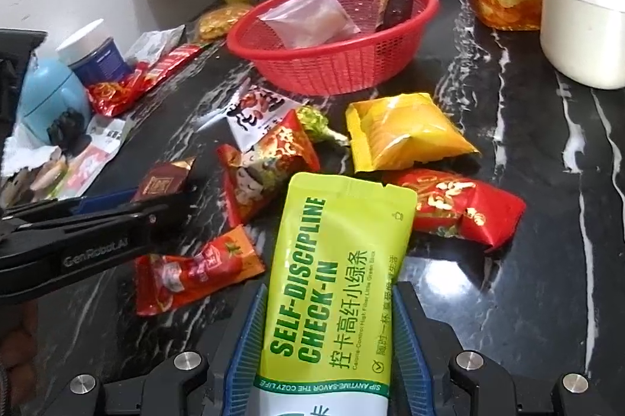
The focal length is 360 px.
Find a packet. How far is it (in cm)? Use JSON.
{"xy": [394, 132], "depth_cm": 19.5}
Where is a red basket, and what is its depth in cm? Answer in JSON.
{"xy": [367, 59], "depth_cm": 24.3}
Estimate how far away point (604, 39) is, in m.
0.191
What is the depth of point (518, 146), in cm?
21.1
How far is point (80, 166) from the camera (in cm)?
31.3
